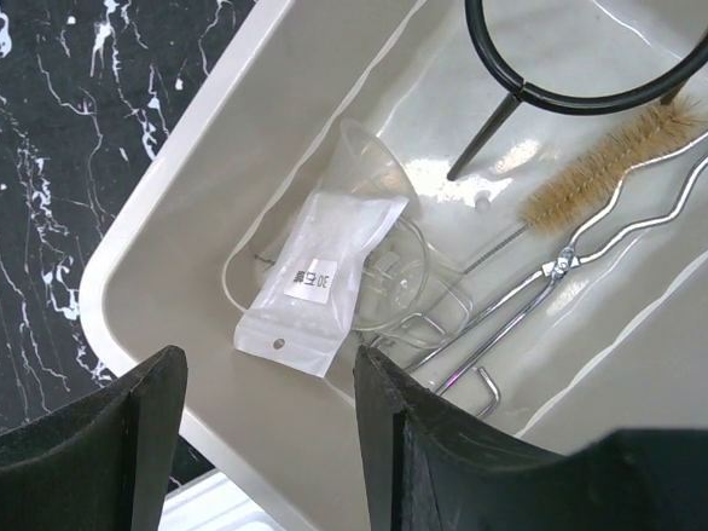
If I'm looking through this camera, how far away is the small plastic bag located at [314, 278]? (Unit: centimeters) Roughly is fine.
roughly 24 cm
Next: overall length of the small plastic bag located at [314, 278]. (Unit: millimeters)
roughly 92 mm
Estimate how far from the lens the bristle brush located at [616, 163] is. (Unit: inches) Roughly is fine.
roughly 11 in
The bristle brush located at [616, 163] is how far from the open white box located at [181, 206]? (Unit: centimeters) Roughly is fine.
roughly 22 cm
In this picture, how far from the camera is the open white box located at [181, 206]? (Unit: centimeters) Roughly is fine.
roughly 21 cm
